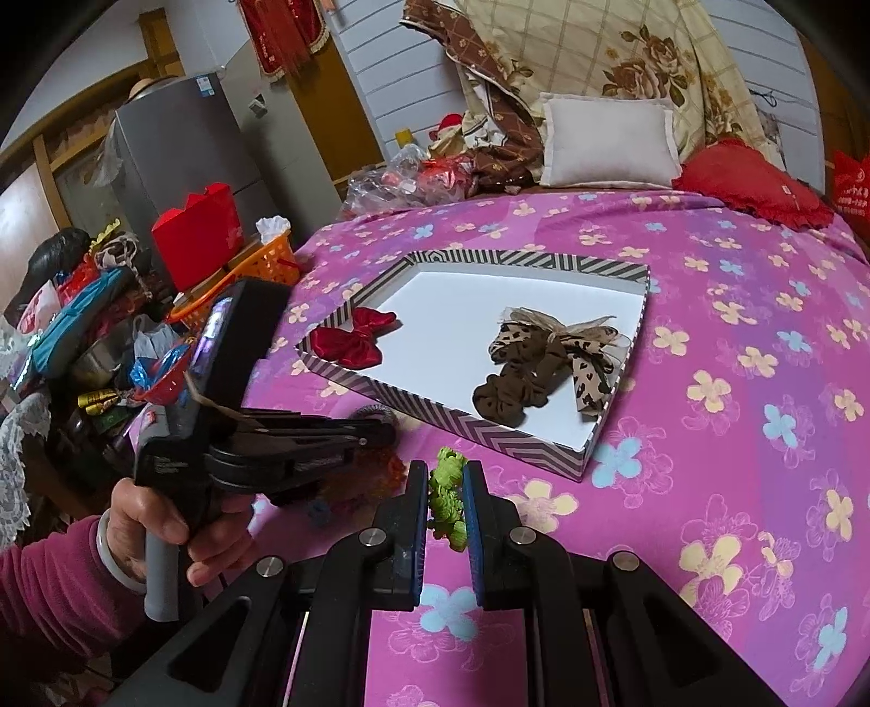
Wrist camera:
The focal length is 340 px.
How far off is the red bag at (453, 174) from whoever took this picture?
Roughly 86.6 cm
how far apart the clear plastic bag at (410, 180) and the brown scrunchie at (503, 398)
Roughly 98.5 cm
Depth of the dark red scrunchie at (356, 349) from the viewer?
Roughly 35.5 cm
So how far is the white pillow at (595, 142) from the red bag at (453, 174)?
Roughly 43.6 cm
